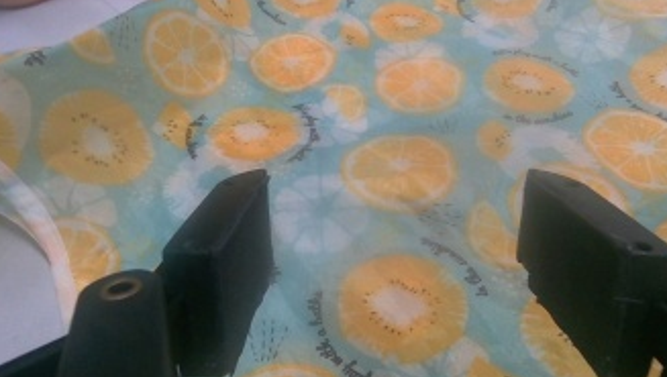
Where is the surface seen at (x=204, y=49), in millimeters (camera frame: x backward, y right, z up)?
(-257, -73, 80)

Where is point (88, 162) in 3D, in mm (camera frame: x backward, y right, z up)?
(-212, -114, 13)

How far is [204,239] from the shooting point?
7.5 cm

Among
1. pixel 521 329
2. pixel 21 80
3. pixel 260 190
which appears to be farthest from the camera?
pixel 21 80

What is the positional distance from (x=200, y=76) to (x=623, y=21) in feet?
0.837

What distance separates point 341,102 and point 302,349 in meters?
0.135

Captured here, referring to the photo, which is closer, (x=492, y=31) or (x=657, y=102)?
(x=657, y=102)

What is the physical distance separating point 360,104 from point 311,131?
0.033m

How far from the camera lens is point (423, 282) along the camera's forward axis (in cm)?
17.1

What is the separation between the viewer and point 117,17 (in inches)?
9.02

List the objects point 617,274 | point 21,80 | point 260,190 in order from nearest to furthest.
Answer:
point 617,274
point 260,190
point 21,80

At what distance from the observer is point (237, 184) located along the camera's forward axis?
98mm

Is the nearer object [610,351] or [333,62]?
[610,351]

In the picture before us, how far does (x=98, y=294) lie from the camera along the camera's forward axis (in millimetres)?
68

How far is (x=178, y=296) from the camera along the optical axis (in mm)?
73

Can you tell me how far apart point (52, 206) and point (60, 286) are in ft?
0.132

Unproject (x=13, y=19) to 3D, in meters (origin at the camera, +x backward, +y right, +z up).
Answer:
(-0.331, -0.234, 0.124)

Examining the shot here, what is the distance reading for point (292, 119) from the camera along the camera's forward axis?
9.32 inches

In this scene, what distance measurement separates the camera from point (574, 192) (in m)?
0.086

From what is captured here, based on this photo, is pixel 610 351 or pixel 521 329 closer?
pixel 610 351

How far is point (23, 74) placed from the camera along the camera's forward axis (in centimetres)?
20.5

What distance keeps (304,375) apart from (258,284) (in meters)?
0.075

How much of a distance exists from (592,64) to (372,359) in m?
0.208
